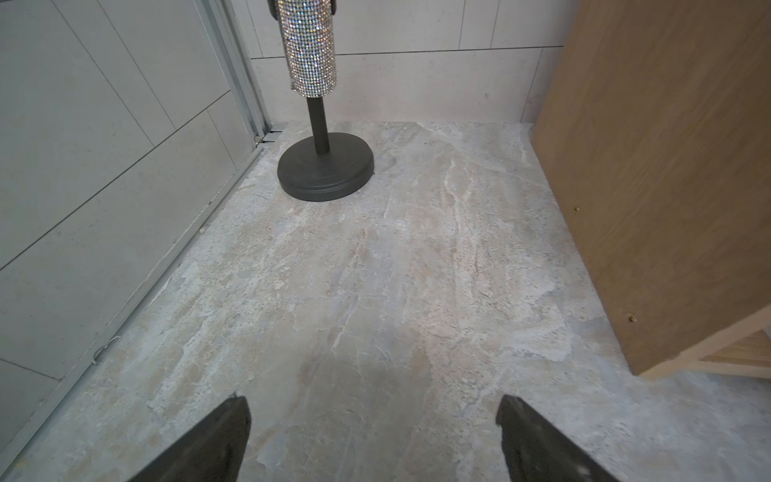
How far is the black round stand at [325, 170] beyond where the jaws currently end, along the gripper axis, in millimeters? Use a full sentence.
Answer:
In the pointing direction, the distance still to close between the jaws and the black round stand at [325, 170] is 233 mm.
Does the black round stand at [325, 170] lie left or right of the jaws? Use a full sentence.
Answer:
In the photo, the black round stand at [325, 170] is found to the left of the gripper.
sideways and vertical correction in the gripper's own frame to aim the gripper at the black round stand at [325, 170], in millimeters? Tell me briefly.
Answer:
Shift 56 mm left and 26 mm up.
